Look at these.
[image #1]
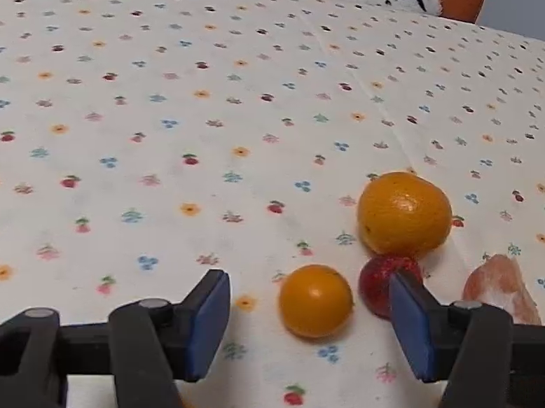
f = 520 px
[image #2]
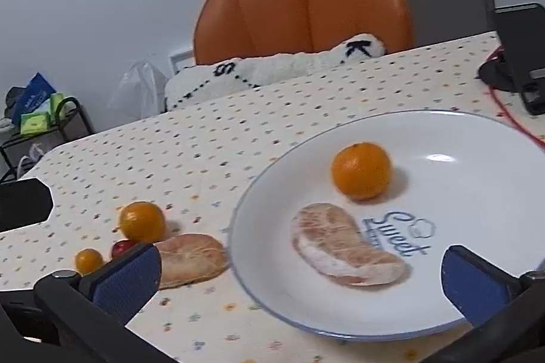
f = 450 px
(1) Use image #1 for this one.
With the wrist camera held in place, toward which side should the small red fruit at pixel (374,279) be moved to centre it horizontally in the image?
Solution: left
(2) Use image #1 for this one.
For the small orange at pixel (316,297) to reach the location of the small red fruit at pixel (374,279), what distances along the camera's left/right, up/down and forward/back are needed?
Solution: 21 mm to the right; 2 mm up; 18 mm forward
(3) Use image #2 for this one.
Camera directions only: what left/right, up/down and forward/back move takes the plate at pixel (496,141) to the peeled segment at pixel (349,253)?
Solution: 106 mm to the left; 64 mm down; 36 mm back
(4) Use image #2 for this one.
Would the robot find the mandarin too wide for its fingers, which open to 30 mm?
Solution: yes
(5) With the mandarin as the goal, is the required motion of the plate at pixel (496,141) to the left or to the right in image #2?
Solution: left
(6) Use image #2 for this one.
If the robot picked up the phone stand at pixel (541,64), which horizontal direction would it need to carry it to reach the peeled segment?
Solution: left
